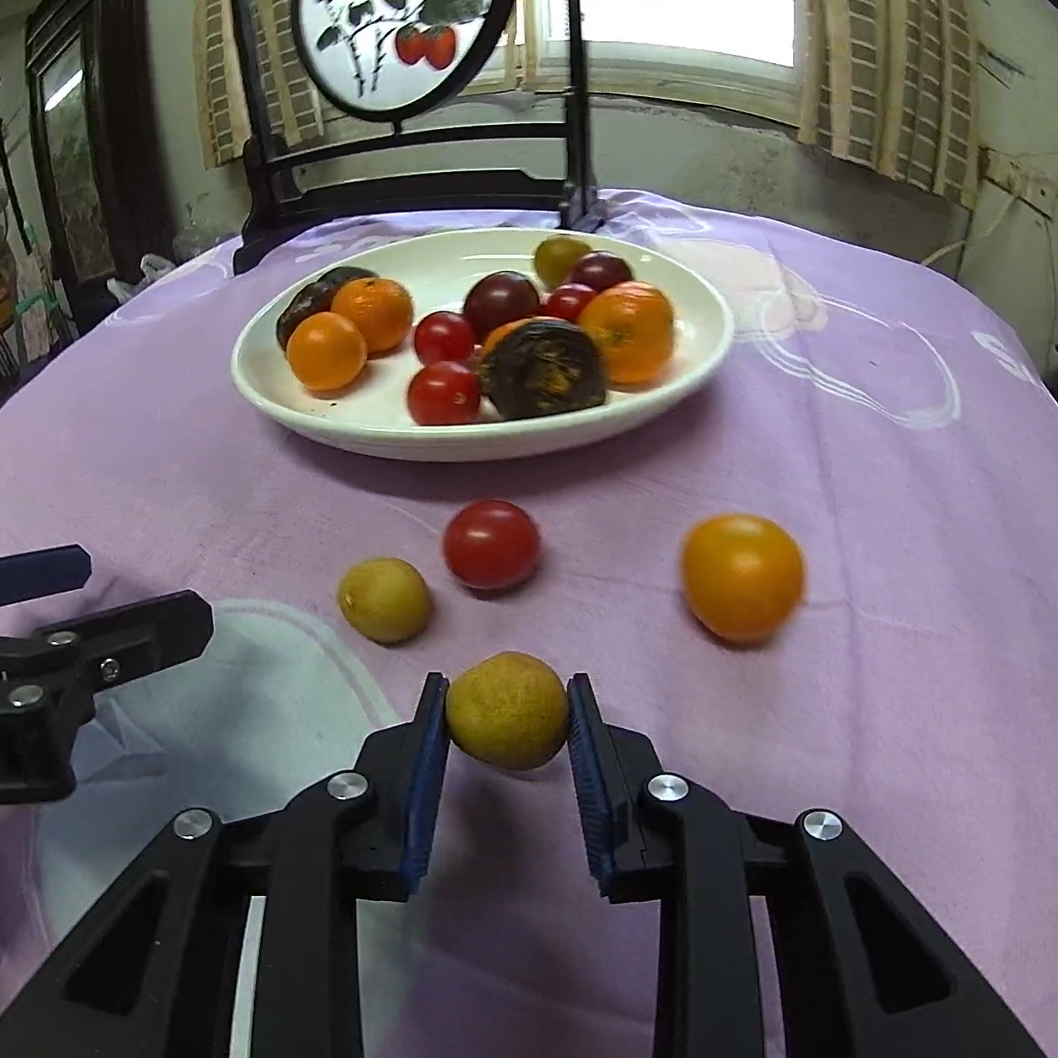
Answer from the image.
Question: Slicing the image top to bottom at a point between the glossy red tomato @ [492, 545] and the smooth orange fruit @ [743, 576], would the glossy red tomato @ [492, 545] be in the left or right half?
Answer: Left

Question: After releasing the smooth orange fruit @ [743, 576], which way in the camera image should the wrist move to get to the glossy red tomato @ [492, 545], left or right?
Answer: Left

